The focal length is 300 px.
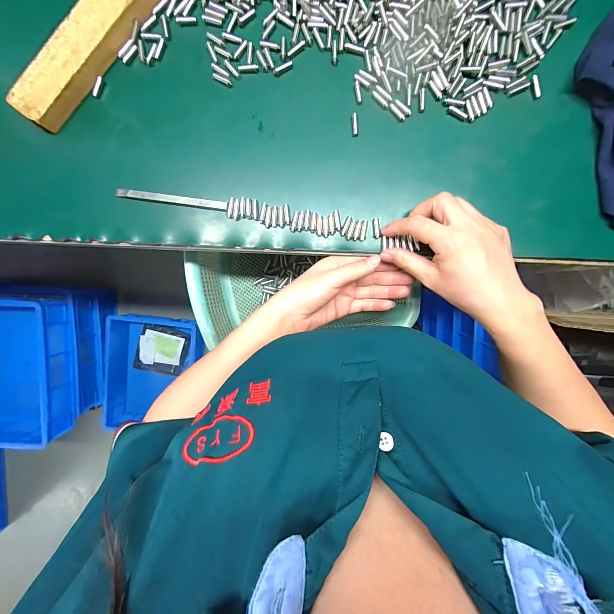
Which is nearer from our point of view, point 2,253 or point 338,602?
point 338,602

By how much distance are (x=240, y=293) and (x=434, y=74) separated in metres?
0.360

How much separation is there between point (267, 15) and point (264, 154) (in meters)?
0.134

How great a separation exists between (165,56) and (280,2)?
0.131 m

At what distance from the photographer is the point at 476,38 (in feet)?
0.964

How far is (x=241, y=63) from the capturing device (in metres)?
0.308

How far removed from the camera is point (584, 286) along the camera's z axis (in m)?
0.512

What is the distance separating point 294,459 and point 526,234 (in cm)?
32.8

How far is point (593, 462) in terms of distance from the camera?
182mm

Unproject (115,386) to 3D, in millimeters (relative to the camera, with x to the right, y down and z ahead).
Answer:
(-678, 283, 1049)

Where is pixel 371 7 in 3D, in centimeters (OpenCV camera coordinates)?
(6.4, -29.8, 29.5)

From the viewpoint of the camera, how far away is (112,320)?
3.315ft

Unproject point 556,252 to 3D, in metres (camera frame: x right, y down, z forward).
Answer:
(0.270, -0.059, 0.320)

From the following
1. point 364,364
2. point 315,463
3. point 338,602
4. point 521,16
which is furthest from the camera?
point 521,16

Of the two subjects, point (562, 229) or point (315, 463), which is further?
point (562, 229)

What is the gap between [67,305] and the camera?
881 mm

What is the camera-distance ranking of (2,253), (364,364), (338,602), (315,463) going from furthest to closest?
(2,253) → (364,364) → (315,463) → (338,602)

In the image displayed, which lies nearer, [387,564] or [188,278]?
[387,564]

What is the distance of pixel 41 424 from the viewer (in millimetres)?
805

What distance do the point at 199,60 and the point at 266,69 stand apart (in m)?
0.070

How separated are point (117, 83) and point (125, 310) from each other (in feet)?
3.114

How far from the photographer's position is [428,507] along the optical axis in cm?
13.6

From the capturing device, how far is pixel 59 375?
33.79 inches
